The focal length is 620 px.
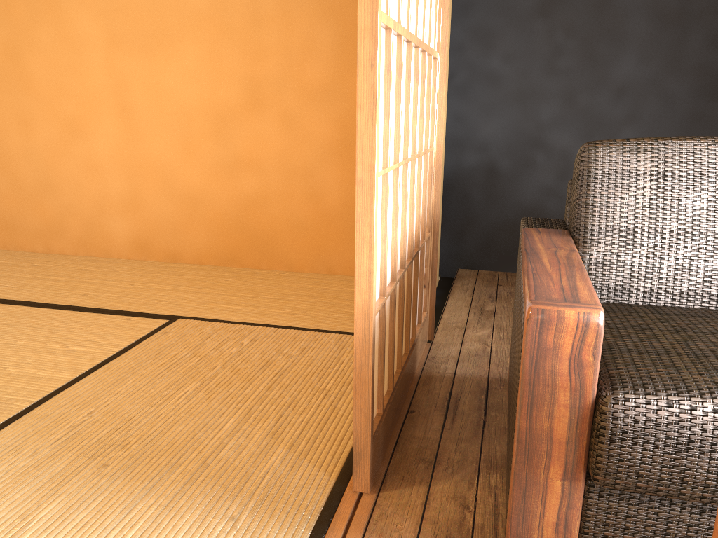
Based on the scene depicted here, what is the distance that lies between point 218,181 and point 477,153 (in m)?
1.34

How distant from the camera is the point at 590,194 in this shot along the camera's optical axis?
5.07 feet

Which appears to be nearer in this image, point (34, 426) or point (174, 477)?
point (174, 477)

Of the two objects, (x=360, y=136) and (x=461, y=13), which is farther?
(x=461, y=13)

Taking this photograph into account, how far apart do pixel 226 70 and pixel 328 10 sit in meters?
0.59

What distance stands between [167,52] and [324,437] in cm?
232

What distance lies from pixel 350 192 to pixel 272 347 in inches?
43.8

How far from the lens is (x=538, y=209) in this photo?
10.4 ft

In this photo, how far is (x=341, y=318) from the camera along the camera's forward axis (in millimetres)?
2549

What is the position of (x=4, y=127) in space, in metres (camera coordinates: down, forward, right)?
(-0.85, 3.44, -1.96)

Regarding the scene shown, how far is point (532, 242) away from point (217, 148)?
213 centimetres

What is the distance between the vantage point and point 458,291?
9.67 ft

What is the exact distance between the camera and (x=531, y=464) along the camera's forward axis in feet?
3.52

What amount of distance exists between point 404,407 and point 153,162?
7.09 ft

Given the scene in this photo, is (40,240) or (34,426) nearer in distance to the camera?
(34,426)

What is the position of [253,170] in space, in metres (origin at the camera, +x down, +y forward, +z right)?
(-0.56, 3.17, -0.54)

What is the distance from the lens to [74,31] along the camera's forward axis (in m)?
3.20

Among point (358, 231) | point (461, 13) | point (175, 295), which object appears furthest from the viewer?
point (461, 13)

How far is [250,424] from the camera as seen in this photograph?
169 cm

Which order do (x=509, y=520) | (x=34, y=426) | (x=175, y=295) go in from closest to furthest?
(x=509, y=520) → (x=34, y=426) → (x=175, y=295)

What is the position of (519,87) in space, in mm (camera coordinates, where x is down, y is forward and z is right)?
(-951, 3051, 786)

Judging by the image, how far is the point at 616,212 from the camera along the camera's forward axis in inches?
60.0

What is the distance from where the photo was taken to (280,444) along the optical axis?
159 cm
